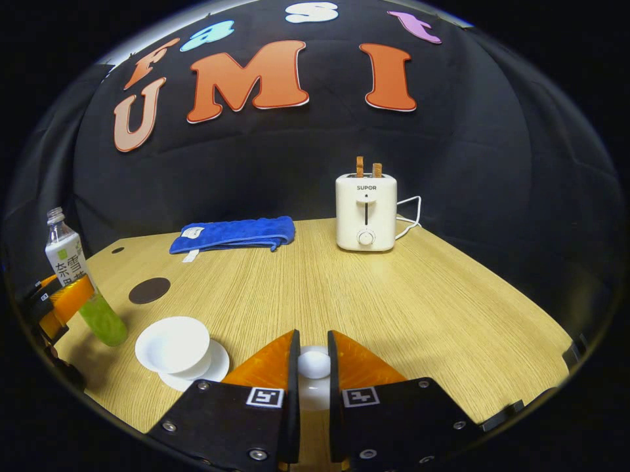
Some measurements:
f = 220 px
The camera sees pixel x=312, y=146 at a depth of 563 mm.
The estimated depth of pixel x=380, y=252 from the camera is 442 mm.
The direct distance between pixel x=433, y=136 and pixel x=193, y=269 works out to 807 mm.
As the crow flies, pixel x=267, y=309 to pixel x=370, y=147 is 564 mm.
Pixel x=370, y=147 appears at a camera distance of 570 mm.
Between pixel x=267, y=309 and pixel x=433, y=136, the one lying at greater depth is pixel x=433, y=136.
